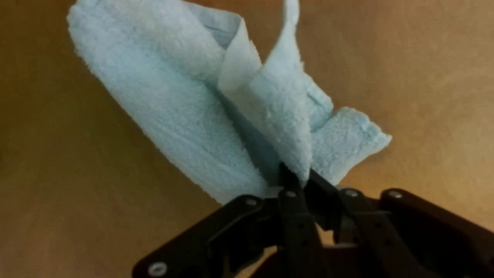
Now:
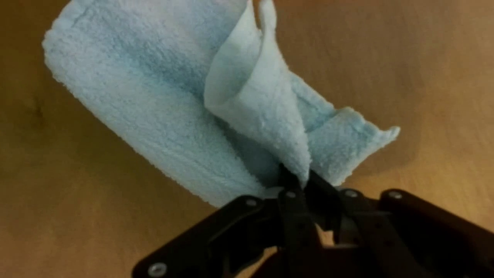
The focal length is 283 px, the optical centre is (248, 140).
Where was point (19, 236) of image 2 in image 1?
out of view
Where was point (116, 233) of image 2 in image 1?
[71, 263]
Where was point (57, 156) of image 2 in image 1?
[12, 187]
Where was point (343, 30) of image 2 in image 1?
hidden
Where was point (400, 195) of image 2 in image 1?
on the gripper
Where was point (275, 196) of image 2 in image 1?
on the gripper
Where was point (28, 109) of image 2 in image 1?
out of view
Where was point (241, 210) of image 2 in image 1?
on the gripper
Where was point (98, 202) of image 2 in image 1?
[54, 232]
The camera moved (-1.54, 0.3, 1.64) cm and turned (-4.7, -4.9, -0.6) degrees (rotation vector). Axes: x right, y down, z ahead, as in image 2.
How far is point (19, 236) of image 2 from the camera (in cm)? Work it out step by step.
In image 1: out of view, so can't triangulate
Depth ≈ 24.3 cm
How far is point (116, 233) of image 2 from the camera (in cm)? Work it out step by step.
In image 1: (71, 263)
Lens distortion: small
Without the rotation = (71, 263) rotated by (4.7, 4.9, 0.6) degrees = (107, 230)
Parallax in x = 107 - 116 = -9 px, too small to triangulate
Depth ≈ 22.3 cm
